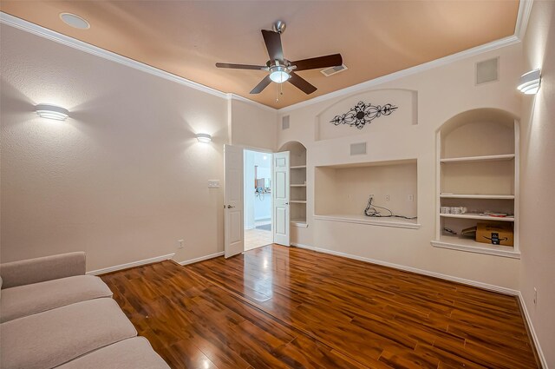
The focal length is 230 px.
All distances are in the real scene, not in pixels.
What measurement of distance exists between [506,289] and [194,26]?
504cm

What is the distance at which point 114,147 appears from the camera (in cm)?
331

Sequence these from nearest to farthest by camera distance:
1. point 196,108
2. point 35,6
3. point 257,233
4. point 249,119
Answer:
point 35,6, point 196,108, point 249,119, point 257,233

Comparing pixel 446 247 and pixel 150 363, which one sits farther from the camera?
pixel 446 247

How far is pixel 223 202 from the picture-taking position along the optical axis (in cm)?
467

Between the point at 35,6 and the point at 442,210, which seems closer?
the point at 35,6

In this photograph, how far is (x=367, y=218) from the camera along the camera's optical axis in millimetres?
4352

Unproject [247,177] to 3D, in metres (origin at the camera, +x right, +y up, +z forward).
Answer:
(-1.04, 0.24, 7.98)

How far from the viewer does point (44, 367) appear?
115cm

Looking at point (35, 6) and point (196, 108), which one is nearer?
point (35, 6)

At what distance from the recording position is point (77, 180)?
3.00m

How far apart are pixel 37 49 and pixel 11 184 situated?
1.63 meters

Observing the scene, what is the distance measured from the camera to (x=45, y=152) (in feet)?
9.11

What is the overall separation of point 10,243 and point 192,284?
203 cm

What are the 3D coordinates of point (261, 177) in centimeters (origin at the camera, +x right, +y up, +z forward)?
(-62, 27, 889)

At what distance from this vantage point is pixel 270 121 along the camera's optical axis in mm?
5562

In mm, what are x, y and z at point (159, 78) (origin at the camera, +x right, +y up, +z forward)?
(-1947, 1741, 3766)

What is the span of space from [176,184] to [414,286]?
4.00 meters

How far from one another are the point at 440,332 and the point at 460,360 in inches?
14.1

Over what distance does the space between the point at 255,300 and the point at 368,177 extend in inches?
134

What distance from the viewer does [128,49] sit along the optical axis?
3156mm

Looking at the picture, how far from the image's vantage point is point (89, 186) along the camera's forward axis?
10.2 feet

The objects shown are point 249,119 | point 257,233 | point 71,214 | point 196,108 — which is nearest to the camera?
point 71,214
